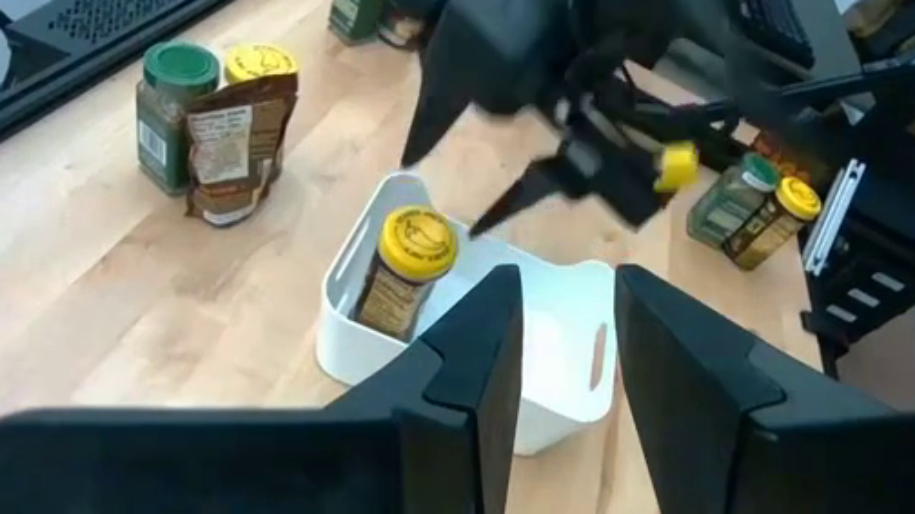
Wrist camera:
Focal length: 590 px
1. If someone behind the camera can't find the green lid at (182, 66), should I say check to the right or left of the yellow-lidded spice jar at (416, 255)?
left
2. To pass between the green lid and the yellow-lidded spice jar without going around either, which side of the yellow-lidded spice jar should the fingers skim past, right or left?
left
